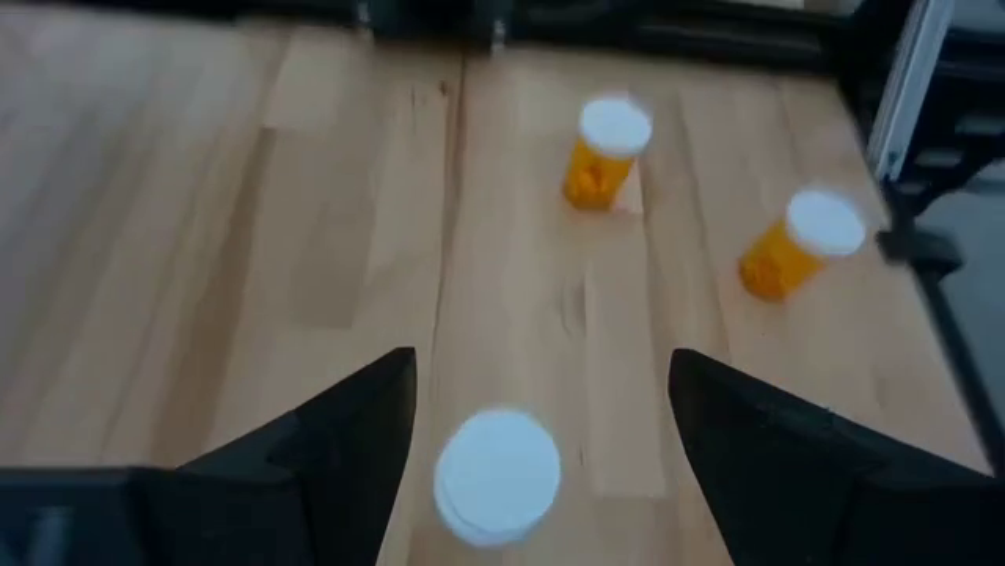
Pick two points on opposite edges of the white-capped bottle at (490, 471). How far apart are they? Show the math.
True size ~ 4.3 cm
Opposite edges: (453, 434), (539, 520)
Size in pixels = sqrt((539 - 453)**2 + (520 - 434)**2) = 122 px
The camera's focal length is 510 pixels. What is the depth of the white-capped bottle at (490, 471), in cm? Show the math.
Distance = focal length * true size / size in pixels = 510 * 4.3 / 122 = 18.0 cm
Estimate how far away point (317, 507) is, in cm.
6.1
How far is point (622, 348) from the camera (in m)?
0.316
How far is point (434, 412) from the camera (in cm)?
28.5
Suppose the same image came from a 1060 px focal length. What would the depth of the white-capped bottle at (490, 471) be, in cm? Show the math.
Distance = focal length * true size / size in pixels = 1060 * 4.3 / 122 = 37.4 cm
